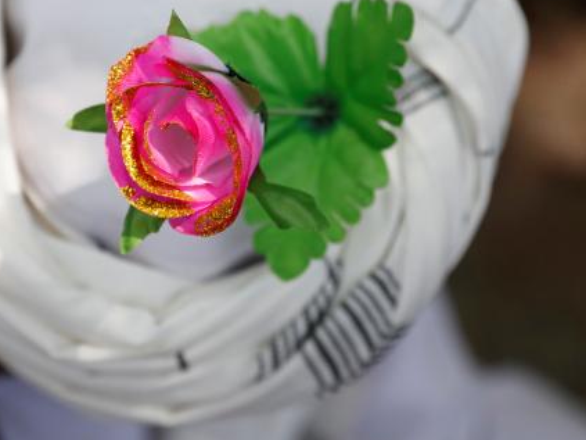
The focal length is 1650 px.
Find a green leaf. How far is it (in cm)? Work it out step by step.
Pixel: (327, 138)
Opposite edges: (294, 276), (338, 4)
Size in the image = √((338 − 294)² + (276 − 4)²) = 276 px
Real size ≈ 10.4 cm
Distance = focal length × real size / size in the image = 1650 × 10.4 / 276 = 62.2 cm
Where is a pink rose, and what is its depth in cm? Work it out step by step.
Pixel: (180, 135)
Opposite edges: (151, 42), (212, 233)
Size in the image = √((212 − 151)² + (233 − 42)²) = 201 px
Real size ≈ 6.3 cm
Distance = focal length × real size / size in the image = 1650 × 6.3 / 201 = 51.7 cm
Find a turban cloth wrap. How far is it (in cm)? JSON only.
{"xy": [0, 150], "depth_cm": 65.5}
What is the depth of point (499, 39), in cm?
70.8
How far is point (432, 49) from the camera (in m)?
0.669
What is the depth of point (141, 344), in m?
0.652
